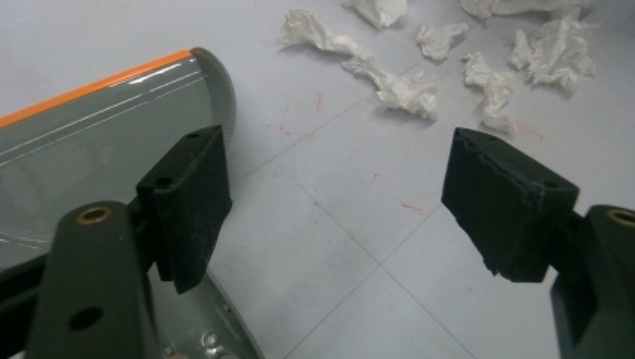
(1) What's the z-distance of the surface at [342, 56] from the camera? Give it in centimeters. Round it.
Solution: The distance between the lens and the surface at [342, 56] is 27 centimeters.
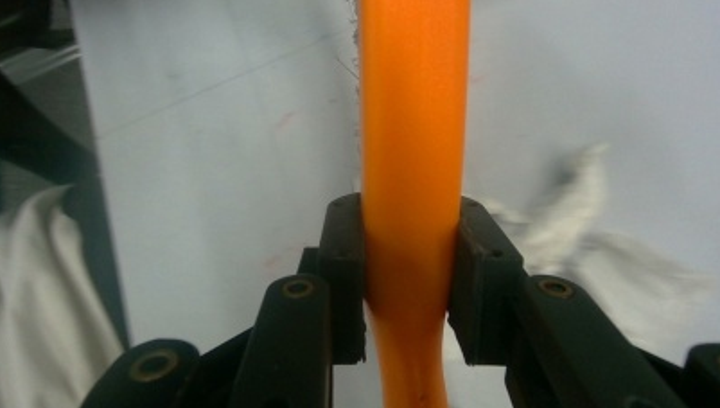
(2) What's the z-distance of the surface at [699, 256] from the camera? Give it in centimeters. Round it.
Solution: The distance between the lens and the surface at [699, 256] is 17 centimeters.
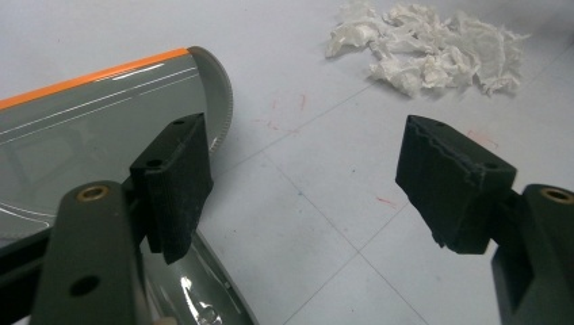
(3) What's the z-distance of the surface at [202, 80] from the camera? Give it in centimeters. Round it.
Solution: The distance between the lens and the surface at [202, 80] is 24 centimeters.
